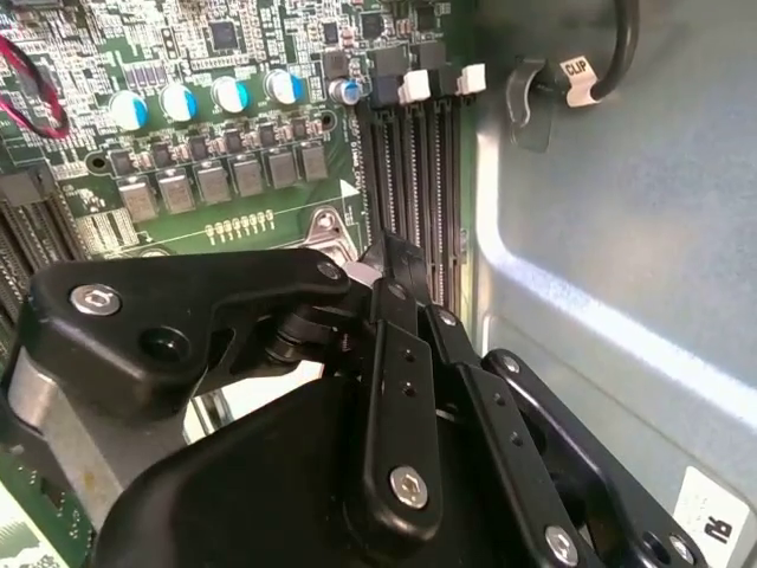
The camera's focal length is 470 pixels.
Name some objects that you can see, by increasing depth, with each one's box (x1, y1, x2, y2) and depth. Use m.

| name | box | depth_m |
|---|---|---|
| black cable | [590, 0, 640, 101] | 0.107 |
| red black wire | [0, 36, 70, 138] | 0.110 |
| blue silver capacitor | [109, 90, 148, 131] | 0.116 |
| blue silver capacitor | [160, 83, 198, 122] | 0.120 |
| black memory slot | [0, 202, 50, 271] | 0.121 |
| black memory slot | [20, 202, 70, 264] | 0.122 |
| blue silver capacitor | [212, 77, 251, 114] | 0.125 |
| black memory slot | [40, 193, 88, 260] | 0.126 |
| blue silver capacitor | [265, 69, 304, 105] | 0.130 |
| green circuit board | [0, 0, 474, 568] | 0.131 |
| blue silver capacitor | [329, 79, 363, 106] | 0.138 |
| black memory slot | [374, 116, 399, 233] | 0.157 |
| black memory slot | [384, 114, 412, 238] | 0.158 |
| black memory slot | [357, 102, 389, 235] | 0.161 |
| black memory slot | [436, 99, 461, 314] | 0.170 |

